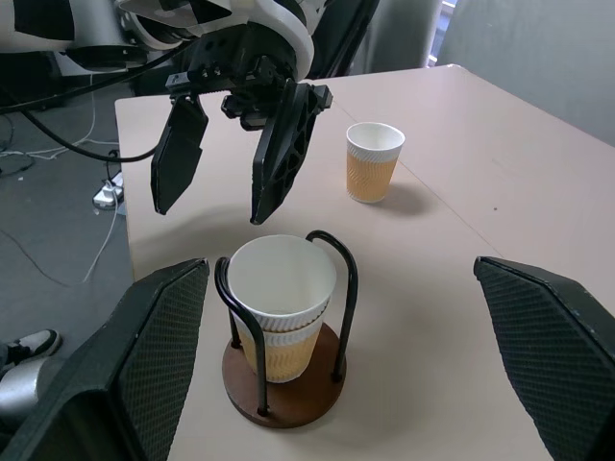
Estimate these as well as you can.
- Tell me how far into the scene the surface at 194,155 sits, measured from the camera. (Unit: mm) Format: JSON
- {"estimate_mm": 267}
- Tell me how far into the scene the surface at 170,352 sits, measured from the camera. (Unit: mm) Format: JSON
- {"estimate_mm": 75}
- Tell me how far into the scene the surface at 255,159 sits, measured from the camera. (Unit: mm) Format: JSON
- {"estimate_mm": 193}
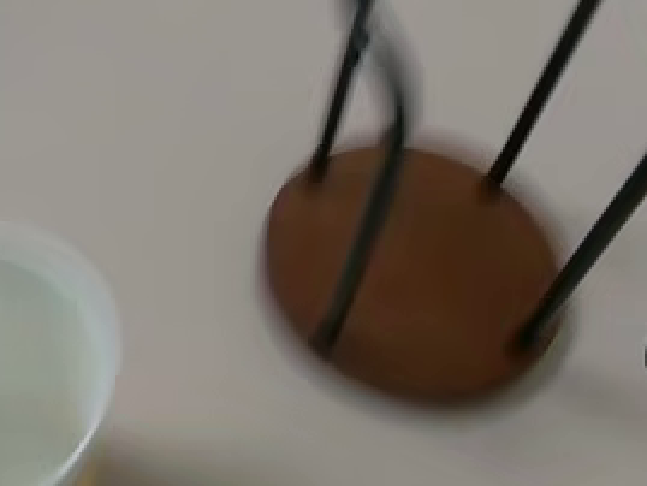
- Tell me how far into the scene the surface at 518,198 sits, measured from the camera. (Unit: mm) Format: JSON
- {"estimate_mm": 344}
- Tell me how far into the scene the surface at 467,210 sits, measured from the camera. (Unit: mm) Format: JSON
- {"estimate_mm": 339}
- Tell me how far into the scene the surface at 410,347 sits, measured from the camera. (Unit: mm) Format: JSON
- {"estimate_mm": 307}
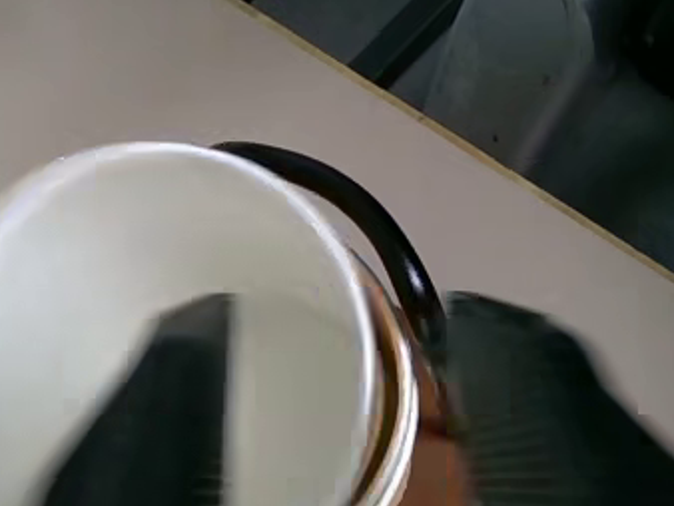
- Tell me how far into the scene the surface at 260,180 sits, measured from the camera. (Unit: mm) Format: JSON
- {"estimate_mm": 150}
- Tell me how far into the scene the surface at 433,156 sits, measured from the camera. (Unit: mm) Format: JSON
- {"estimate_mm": 274}
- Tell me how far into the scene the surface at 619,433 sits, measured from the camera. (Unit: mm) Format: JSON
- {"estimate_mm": 75}
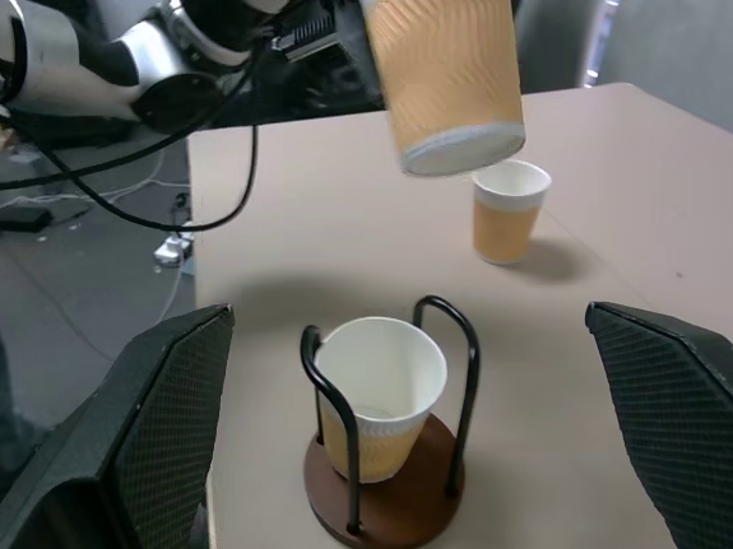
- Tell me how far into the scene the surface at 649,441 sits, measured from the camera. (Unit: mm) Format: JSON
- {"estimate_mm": 84}
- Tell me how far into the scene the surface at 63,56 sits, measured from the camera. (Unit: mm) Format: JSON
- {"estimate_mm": 304}
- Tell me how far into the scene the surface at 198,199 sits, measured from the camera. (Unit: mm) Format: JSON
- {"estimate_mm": 596}
